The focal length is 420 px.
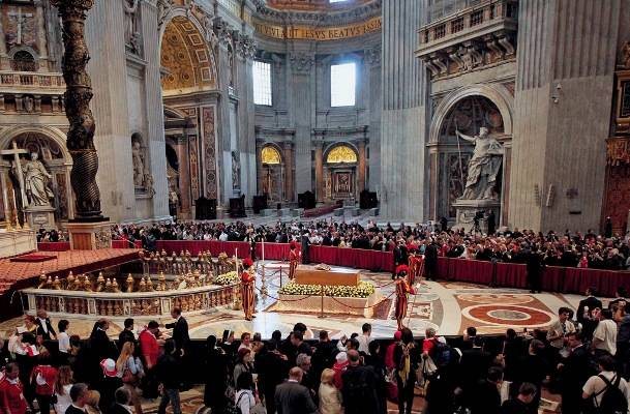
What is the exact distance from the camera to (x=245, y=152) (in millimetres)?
32031

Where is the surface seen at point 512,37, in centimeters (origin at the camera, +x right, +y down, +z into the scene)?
(774, -662, 1631)

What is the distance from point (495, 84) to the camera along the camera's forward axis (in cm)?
1742

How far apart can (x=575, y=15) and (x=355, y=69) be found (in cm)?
2223

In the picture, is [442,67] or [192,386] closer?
[192,386]

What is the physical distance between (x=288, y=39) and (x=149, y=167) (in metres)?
19.0

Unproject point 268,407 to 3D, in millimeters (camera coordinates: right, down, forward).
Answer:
(-606, 2605, 5422)

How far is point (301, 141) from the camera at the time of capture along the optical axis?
36.1 m

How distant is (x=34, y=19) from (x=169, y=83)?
1081cm

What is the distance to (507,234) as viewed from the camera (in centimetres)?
1561

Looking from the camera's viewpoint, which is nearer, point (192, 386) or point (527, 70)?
point (192, 386)

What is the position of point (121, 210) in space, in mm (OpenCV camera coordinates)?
(-9191, 172, 19797)

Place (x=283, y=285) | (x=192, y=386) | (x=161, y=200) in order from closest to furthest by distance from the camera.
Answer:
(x=192, y=386) < (x=283, y=285) < (x=161, y=200)

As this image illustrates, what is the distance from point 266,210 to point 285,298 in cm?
2185

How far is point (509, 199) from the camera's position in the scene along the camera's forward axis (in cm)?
1645

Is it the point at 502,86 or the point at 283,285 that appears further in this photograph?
the point at 502,86

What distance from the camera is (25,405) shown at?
4758mm

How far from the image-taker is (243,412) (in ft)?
14.4

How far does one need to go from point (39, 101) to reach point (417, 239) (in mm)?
17416

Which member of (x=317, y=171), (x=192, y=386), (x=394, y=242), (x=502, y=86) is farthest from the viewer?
(x=317, y=171)

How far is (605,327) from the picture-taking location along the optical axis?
601 centimetres

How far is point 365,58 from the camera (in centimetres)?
3416

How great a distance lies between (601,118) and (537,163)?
2401 mm
